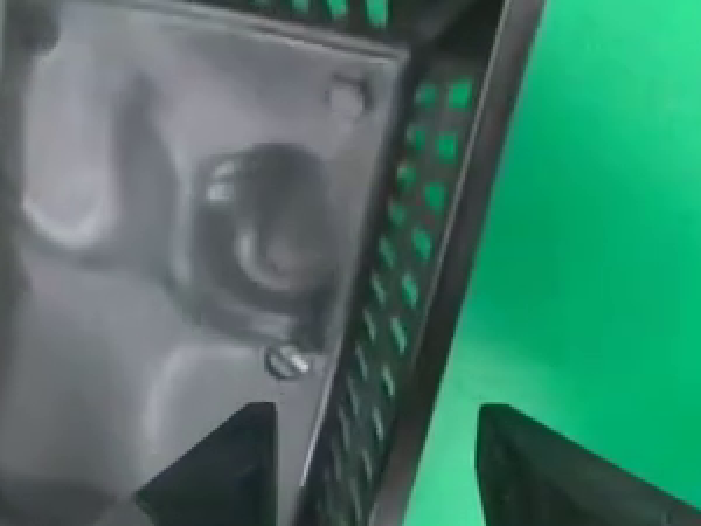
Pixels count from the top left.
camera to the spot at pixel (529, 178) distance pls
0.148 m.
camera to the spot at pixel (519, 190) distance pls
0.149 m.
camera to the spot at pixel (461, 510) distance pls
0.159 m.
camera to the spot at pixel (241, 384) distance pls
0.160 m.
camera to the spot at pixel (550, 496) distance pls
0.081 m.
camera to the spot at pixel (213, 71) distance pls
0.151 m.
